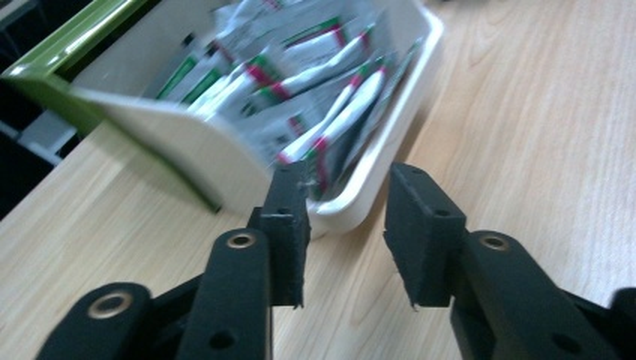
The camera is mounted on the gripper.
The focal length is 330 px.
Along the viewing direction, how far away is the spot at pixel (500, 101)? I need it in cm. 20.1cm
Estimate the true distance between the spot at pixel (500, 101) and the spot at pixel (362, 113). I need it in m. 0.106m
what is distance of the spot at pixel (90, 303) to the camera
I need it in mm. 57mm
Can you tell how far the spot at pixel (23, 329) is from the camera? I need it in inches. 10.2in
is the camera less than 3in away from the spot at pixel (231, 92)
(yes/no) No
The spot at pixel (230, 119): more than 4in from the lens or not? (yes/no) Yes
